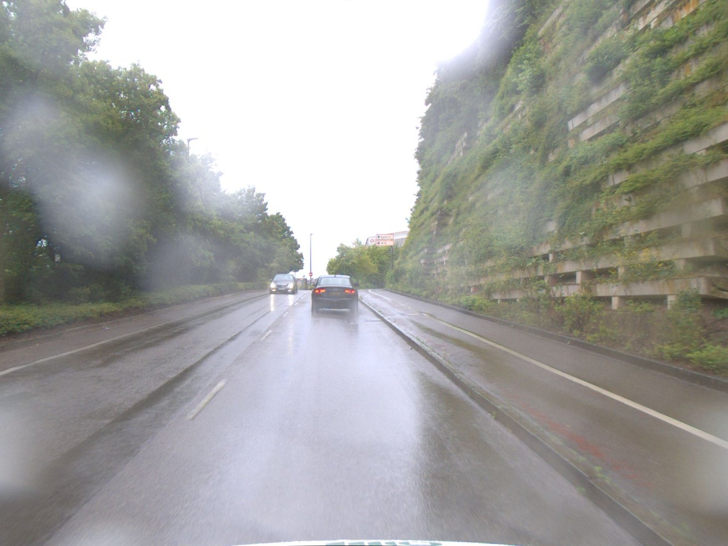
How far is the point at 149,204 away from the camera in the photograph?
26.5m

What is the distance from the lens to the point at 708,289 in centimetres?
1164

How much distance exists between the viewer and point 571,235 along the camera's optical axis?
18.0 m

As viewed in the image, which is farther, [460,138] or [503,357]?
[460,138]

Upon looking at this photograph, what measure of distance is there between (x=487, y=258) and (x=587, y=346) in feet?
47.1

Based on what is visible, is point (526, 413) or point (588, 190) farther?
point (588, 190)

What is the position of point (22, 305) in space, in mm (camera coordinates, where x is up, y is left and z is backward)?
(-730, 7935, -16895)

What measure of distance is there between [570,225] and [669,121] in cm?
413

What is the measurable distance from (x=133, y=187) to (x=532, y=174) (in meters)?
15.6

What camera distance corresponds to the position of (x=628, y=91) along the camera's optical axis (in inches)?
662

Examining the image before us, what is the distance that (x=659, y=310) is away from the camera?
11265mm

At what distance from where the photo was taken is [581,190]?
18219 mm

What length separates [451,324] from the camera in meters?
19.5

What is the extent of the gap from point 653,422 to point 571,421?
76cm

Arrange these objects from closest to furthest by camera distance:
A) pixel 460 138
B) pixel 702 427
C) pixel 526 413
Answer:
1. pixel 702 427
2. pixel 526 413
3. pixel 460 138

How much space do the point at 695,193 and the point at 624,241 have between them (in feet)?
7.46

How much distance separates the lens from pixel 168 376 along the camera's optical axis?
10512 mm

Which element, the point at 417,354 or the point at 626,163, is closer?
the point at 417,354

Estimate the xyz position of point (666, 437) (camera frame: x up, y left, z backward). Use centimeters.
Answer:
(-133, -255, -627)

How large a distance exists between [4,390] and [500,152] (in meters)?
23.1

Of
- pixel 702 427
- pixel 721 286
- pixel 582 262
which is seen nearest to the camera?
pixel 702 427

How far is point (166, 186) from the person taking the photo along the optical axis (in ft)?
97.8

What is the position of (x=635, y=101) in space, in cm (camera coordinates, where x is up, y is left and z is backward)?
(357, -592, -1614)
